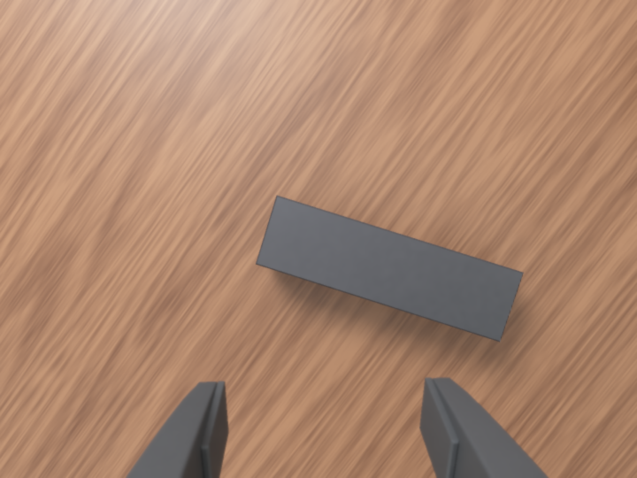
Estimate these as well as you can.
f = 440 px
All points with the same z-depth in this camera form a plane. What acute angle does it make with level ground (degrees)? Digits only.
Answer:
3
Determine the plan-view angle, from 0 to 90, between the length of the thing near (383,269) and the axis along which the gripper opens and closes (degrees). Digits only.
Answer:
18
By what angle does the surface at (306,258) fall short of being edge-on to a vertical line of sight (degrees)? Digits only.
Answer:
90
